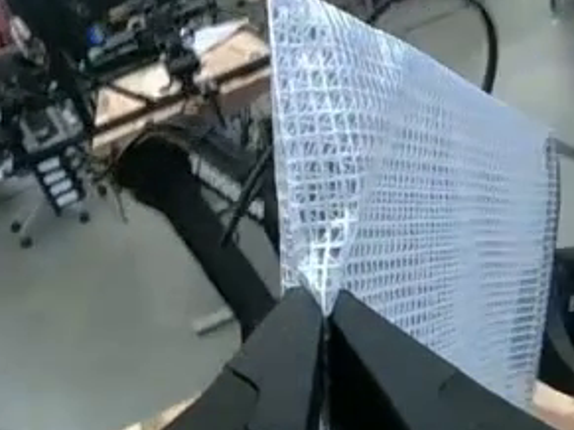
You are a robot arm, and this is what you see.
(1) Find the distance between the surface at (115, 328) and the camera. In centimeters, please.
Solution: 272.1
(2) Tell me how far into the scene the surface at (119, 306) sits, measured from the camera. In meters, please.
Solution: 2.863
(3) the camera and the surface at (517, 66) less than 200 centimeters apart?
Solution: No.
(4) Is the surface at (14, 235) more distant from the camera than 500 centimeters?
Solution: No.
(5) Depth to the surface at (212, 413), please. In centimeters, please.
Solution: 6.5
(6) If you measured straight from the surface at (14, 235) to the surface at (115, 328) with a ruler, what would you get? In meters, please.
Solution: 1.793
